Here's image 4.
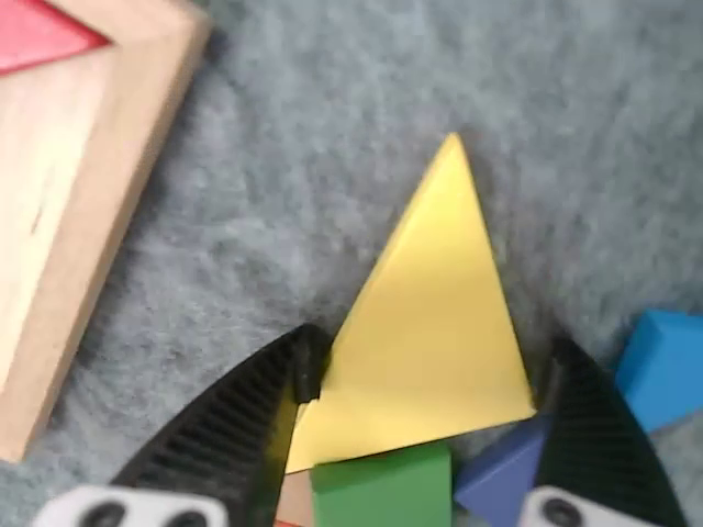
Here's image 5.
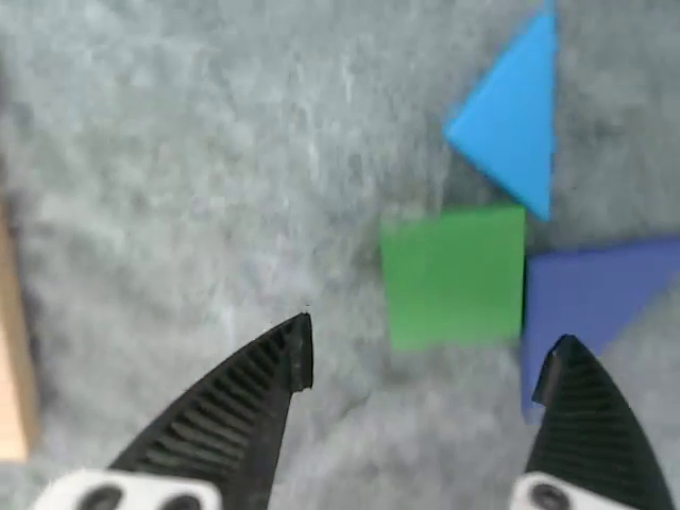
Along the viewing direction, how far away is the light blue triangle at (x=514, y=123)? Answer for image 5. About 116 millimeters
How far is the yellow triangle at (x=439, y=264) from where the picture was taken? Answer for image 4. About 99 millimeters
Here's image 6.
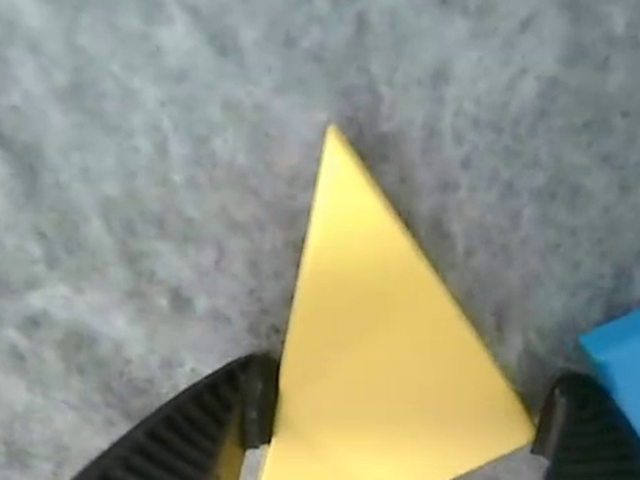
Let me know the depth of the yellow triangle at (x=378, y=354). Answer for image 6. About 107 millimeters
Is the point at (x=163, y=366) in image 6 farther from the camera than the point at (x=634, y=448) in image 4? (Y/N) Y
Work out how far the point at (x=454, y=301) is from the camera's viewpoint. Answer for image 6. About 104 millimeters
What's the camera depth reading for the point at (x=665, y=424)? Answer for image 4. About 124 millimeters
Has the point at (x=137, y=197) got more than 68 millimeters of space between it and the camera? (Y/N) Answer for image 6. Y
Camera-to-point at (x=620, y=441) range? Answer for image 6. About 94 millimeters
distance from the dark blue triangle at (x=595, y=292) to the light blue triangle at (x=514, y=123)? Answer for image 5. About 54 millimeters
